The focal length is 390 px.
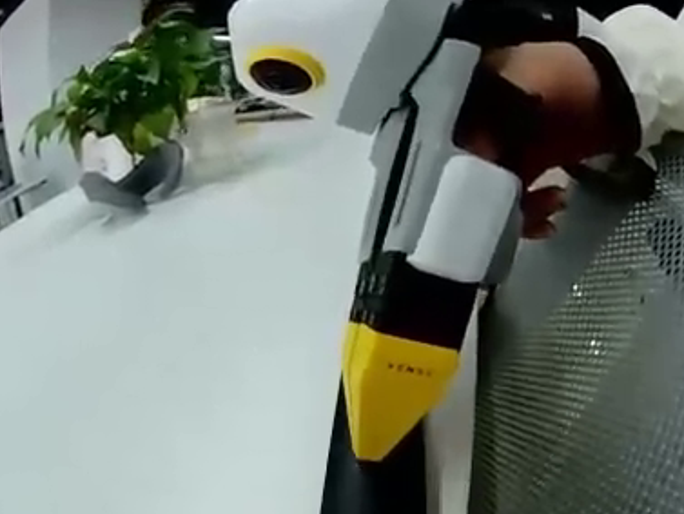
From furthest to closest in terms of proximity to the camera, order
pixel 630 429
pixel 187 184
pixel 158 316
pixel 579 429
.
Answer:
pixel 187 184, pixel 158 316, pixel 579 429, pixel 630 429

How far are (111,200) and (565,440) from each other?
0.553 m

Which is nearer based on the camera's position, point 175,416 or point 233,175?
point 175,416

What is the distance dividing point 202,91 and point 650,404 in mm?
682

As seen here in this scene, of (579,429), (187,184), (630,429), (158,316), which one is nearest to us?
(630,429)

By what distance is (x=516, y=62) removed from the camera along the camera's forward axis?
4.29 inches

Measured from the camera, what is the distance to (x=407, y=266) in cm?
9.6

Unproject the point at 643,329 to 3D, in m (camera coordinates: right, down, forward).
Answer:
(0.110, 0.019, 0.107)

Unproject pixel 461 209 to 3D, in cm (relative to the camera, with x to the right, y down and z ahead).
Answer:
(2.8, -1.2, 9.0)

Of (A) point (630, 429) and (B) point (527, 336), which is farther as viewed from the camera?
(B) point (527, 336)

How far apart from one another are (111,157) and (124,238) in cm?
25.4

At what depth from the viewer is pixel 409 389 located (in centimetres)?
10.0

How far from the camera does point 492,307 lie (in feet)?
0.710

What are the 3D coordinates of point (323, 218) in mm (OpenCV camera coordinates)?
(-19, -39, 392)

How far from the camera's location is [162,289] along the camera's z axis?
28.7 cm

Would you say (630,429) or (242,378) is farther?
(242,378)

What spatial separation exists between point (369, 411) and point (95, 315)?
26.5 cm

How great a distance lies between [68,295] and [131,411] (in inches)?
8.30

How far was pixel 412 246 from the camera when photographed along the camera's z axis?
0.096 meters

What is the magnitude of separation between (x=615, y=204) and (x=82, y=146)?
741 mm

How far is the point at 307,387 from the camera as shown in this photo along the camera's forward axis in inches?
7.12

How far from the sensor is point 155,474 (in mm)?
136

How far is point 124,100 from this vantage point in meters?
0.515
